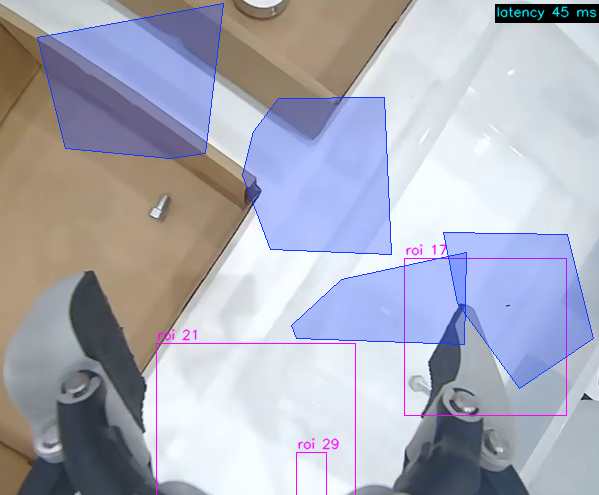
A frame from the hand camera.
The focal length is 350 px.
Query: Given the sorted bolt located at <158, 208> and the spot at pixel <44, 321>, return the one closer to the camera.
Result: the spot at pixel <44, 321>
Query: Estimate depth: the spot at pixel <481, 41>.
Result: roughly 26.4 centimetres
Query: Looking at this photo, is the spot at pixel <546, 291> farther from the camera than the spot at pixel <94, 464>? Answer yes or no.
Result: yes
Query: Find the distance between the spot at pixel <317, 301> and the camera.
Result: roughly 30.3 centimetres
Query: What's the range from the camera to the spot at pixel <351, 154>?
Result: roughly 31.4 centimetres
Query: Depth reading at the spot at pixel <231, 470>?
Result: roughly 28.3 centimetres
